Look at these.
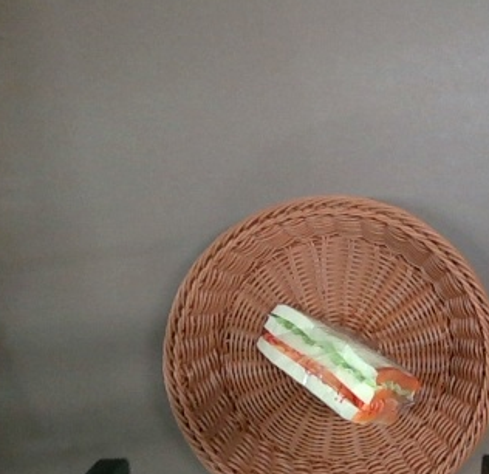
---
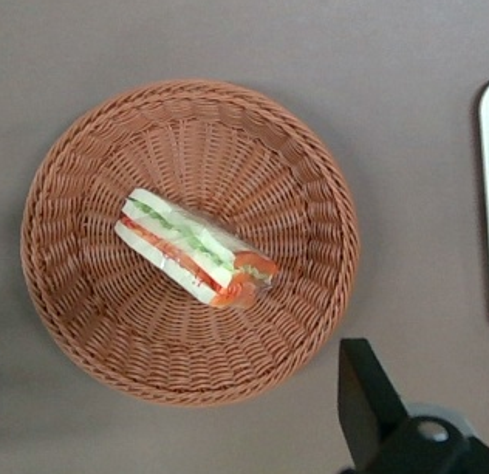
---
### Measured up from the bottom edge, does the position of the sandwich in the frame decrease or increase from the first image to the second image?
increase

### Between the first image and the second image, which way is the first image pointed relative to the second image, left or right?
left

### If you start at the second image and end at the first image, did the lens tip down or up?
up

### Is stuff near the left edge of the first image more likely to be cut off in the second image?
yes

